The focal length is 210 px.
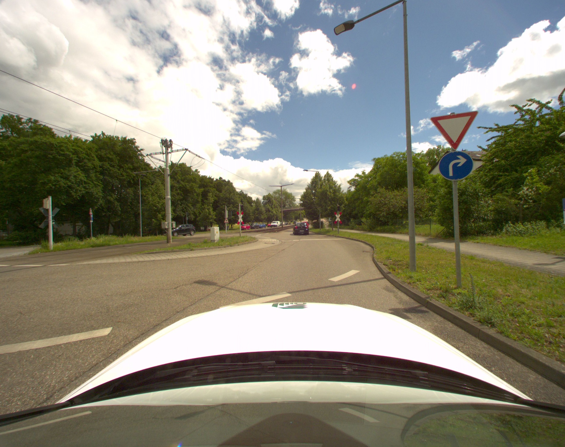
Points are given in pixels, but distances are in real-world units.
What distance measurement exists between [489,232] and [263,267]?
1333 cm

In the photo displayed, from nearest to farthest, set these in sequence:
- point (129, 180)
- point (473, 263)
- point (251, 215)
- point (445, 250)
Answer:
point (473, 263) < point (445, 250) < point (129, 180) < point (251, 215)

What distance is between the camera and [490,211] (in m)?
12.8

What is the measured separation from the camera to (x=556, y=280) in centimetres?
416

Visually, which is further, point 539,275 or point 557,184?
point 557,184

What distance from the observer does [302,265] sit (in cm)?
740

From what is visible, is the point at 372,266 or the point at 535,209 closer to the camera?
the point at 372,266

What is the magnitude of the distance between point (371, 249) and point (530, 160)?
18.4 metres

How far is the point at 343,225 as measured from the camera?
1268 inches

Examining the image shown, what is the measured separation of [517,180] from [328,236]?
1588cm

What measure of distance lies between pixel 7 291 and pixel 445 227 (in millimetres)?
18110

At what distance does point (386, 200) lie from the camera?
70.8ft

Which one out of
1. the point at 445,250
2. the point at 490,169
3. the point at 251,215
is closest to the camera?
the point at 445,250

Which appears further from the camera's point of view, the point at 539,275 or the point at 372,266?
the point at 372,266

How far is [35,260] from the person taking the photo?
9.13 m

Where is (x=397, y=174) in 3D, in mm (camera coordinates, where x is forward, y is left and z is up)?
(26735, -14005, 6015)

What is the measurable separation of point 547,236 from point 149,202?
39.1 meters

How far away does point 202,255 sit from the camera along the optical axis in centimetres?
979

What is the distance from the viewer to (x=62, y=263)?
8.28m

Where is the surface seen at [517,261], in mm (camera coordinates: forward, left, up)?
(6348, -6926, -1153)

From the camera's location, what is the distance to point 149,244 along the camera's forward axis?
15567 millimetres

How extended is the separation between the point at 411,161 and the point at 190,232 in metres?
29.4

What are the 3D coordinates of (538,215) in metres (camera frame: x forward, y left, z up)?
(11.83, -14.09, 0.35)
